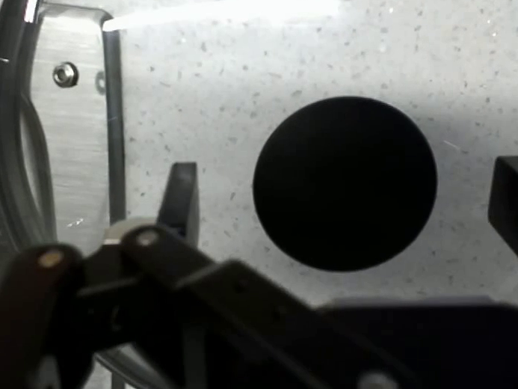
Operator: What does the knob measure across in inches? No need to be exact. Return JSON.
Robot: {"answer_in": 2}
